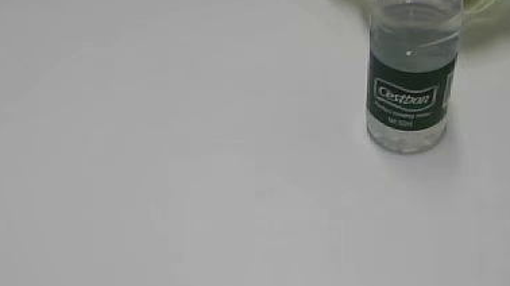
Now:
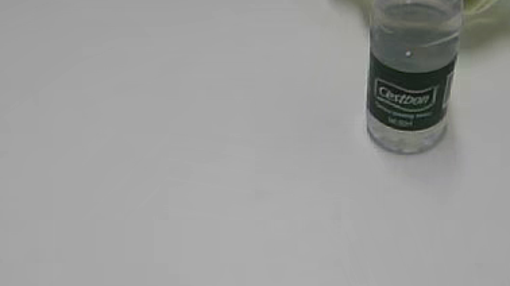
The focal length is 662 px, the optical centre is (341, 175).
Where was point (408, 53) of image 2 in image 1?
[408, 53]
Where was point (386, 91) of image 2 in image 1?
[386, 91]
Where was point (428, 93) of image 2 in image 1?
[428, 93]
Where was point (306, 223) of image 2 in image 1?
[306, 223]
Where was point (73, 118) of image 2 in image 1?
[72, 118]
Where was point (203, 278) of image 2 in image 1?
[202, 279]
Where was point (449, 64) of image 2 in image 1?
[450, 63]
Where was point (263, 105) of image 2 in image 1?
[263, 105]
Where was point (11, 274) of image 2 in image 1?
[9, 275]
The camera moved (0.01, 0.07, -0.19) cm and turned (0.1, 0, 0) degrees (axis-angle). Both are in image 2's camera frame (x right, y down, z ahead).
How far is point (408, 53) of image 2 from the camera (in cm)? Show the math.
In image 1: (408, 53)
Lens distortion: small
With the camera's turn undone = (408, 53) rotated by (-0.1, 0, 0) degrees = (408, 54)
Shift in y = 54 - 53 = 1 px, too small to triangulate
Estimated depth ≈ 41.4 cm
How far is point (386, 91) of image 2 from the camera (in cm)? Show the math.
In image 1: (386, 91)
Lens distortion: small
With the camera's turn undone = (386, 91) rotated by (-0.1, 0, 0) degrees = (386, 92)
Shift in y = 92 - 91 = 1 px, too small to triangulate
Estimated depth ≈ 44.2 cm
